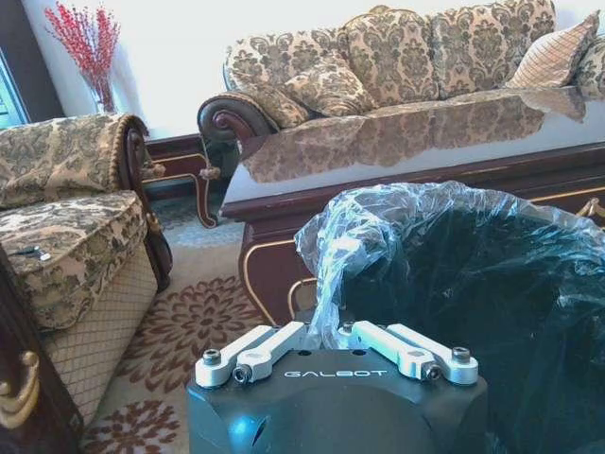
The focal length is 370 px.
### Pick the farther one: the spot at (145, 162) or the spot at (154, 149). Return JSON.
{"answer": "spot at (154, 149)"}

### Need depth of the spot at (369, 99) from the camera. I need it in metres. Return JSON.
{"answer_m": 2.1}

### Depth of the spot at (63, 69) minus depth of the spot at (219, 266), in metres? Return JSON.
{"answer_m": 0.8}

